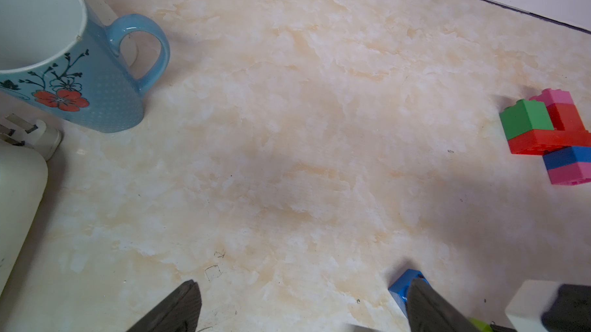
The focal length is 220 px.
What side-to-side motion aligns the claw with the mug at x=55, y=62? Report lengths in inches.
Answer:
left 6.2 inches
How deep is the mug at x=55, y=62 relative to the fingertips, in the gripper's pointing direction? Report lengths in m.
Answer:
0.091 metres
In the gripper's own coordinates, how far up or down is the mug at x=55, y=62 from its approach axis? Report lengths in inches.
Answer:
up 3.3 inches
